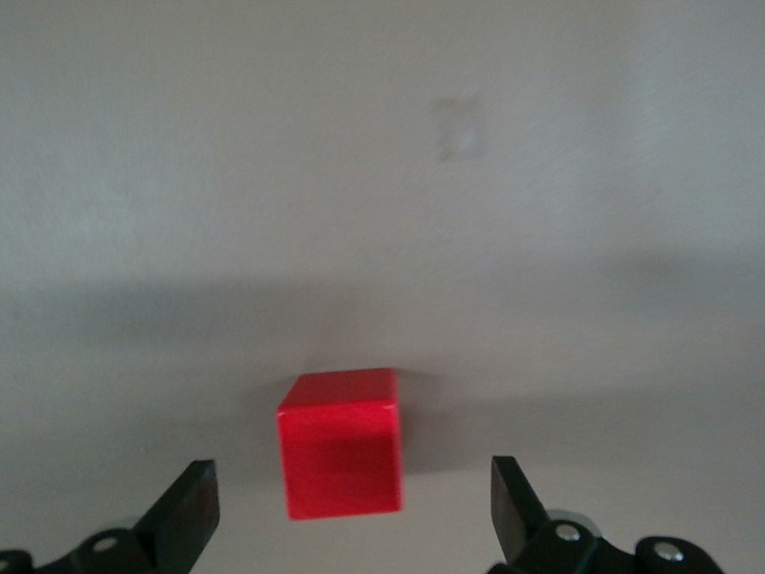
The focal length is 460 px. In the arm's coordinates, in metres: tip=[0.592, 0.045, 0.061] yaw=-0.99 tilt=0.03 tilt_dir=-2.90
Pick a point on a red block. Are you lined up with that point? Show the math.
Red block: pixel (338, 417)
Going straight down, the gripper lands at: (361, 440)
Offset right in the image ≈ -0.009 m
Offset up in the image ≈ 0.010 m
Image right, in the arm's axes = (cos(yaw), sin(yaw)) = (cos(-0.99), sin(-0.99)) = (0.549, -0.836)
Image up, in the arm's axes = (-sin(yaw), cos(yaw)) = (0.836, 0.549)
Move = offset right × image right + offset up × image up = -0.009 × (0.549, -0.836) + 0.010 × (0.836, 0.549) = (0.003, 0.013) m
New position = tip + move = (0.592, 0.045) + (0.003, 0.013) = (0.595, 0.058) m
Distance to move = √(0.003² + 0.013²) = 0.013 m
Lined up (within 0.02 m)? 0.013 < 0.02, so yes
